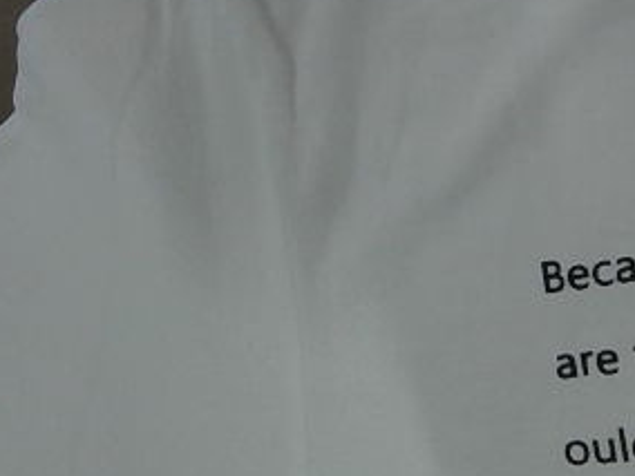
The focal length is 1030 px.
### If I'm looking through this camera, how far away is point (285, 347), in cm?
31.0 cm

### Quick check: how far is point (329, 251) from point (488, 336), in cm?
5.4 cm

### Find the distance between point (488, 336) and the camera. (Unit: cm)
27.8 cm

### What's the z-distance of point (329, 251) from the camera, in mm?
302 mm

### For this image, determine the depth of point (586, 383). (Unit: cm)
26.4 cm

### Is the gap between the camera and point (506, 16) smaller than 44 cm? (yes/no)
yes

